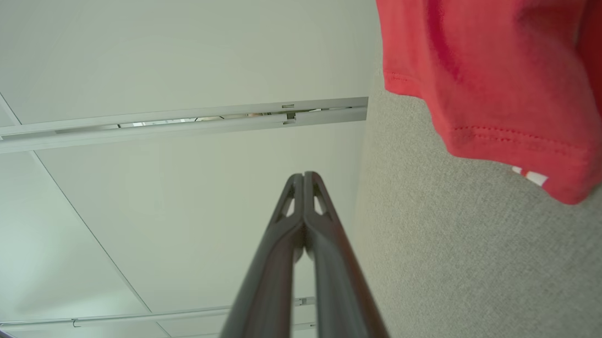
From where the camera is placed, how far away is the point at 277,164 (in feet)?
2.854

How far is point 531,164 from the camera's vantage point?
11.5 centimetres

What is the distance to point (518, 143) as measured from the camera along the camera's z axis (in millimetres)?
116

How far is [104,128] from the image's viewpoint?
74.5 cm

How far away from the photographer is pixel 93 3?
1.870 ft

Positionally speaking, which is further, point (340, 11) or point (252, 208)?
point (252, 208)

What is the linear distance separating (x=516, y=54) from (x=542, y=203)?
0.101 metres

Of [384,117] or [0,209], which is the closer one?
[384,117]

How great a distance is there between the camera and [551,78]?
0.289ft

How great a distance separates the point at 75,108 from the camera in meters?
0.710

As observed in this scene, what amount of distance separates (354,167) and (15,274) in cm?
143.0

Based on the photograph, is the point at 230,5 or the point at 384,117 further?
the point at 230,5

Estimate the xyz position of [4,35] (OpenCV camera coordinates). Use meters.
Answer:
(-0.713, -0.318, 0.585)

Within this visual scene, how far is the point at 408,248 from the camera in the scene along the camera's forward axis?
30.2cm

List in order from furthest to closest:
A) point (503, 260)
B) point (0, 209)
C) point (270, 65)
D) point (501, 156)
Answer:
point (0, 209)
point (270, 65)
point (503, 260)
point (501, 156)

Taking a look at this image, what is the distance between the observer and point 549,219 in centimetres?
14.4

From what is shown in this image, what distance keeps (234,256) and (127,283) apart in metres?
0.516

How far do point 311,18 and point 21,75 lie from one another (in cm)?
75.4

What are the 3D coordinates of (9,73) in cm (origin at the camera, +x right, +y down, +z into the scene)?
(-75.1, -24.4, 63.8)

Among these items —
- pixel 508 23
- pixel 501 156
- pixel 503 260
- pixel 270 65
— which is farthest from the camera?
pixel 270 65

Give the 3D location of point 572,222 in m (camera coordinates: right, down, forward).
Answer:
(0.134, 0.027, 0.133)

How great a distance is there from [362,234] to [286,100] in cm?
43.4
